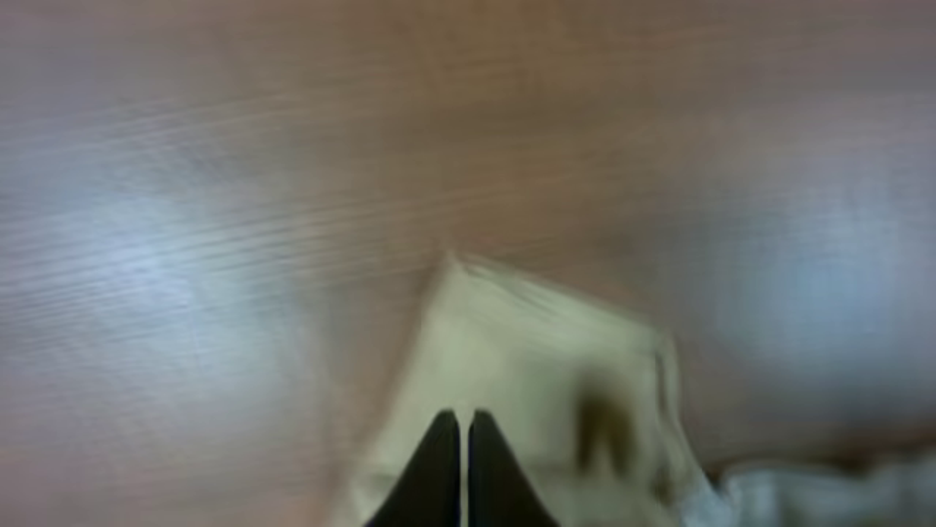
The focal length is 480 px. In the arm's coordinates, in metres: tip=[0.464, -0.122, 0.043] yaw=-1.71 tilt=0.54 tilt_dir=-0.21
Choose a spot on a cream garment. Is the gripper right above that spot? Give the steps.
Cream garment: at (521, 341)
Going straight down, the gripper lands at: (458, 387)
Error right in the image ≈ 0.019 m
Error up in the image ≈ 0.014 m
Image right, in the arm's axes = (cos(yaw), sin(yaw)) = (cos(-1.71), sin(-1.71)) = (-0.139, -0.990)
Image up, in the arm's axes = (-sin(yaw), cos(yaw)) = (0.990, -0.139)
Move = error right * image right + error up * image up = 0.019 * (-0.139, -0.990) + 0.014 * (0.990, -0.139) = (0.011, -0.021) m
Target = tip + move = (0.464, -0.122) + (0.011, -0.021) = (0.475, -0.143) m
Length of the move = sqrt(0.011^2 + (-0.021)^2) = 0.024 m
Lined up (within 0.02 m)? 0.024 >= 0.02, so no
